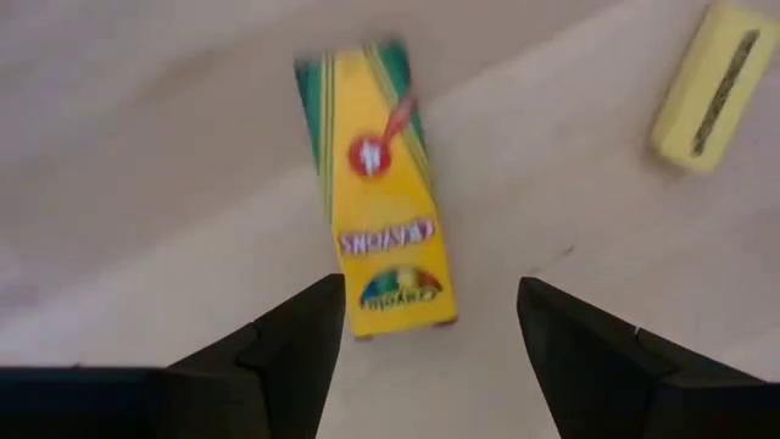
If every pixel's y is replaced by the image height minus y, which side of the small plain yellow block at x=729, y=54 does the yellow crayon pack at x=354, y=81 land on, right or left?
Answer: left
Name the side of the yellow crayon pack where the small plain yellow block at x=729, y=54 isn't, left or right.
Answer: left
